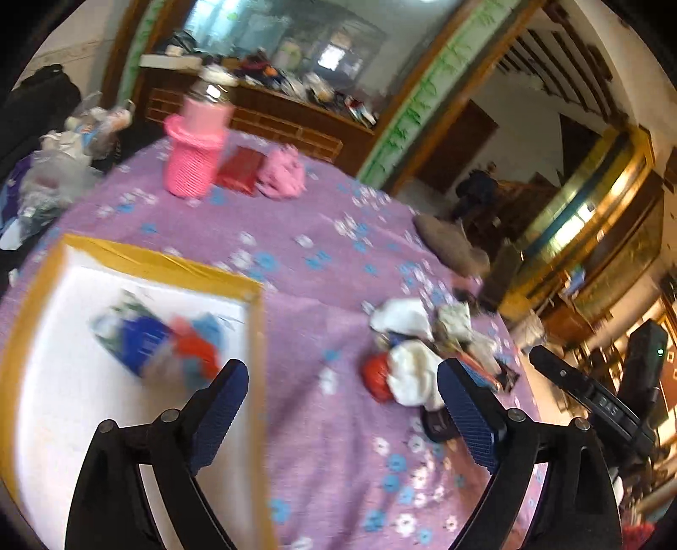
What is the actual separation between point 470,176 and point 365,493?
11.479 ft

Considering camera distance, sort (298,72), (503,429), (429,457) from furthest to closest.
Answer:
(298,72)
(429,457)
(503,429)

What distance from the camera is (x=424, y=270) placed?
1.695 ft

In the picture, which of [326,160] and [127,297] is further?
[326,160]

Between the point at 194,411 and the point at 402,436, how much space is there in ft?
0.792

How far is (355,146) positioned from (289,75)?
465mm

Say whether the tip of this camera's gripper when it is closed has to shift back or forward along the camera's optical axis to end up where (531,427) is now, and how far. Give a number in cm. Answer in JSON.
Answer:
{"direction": "back", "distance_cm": 7.2}

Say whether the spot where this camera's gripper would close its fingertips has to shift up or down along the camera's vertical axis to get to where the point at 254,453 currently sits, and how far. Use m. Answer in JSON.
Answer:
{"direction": "down", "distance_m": 0.088}

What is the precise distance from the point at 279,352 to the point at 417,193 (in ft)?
13.826

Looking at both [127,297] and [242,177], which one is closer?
[127,297]

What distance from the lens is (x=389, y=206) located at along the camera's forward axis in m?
0.654

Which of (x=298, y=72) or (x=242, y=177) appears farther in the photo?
(x=298, y=72)

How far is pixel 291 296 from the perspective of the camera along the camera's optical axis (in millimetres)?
302

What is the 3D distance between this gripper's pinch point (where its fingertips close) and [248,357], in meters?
0.122

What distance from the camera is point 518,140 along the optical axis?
3.381m

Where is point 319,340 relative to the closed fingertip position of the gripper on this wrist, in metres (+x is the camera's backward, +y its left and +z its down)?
(-0.150, 0.024, 0.022)

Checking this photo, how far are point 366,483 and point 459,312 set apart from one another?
308 mm

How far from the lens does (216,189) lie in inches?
14.14

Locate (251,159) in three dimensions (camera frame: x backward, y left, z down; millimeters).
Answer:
(-431, 170, -245)

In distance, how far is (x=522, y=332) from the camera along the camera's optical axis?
2264 mm

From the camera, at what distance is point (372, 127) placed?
1030mm

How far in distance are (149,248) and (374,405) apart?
0.307m

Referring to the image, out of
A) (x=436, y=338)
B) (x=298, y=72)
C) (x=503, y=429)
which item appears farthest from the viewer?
(x=298, y=72)

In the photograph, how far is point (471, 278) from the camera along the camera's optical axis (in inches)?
25.41

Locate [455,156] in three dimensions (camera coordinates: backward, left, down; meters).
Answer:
(-3.940, -2.048, -2.378)

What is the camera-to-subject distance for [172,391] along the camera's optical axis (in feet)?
0.528

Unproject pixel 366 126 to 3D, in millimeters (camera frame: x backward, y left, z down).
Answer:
(-1008, -111, -729)
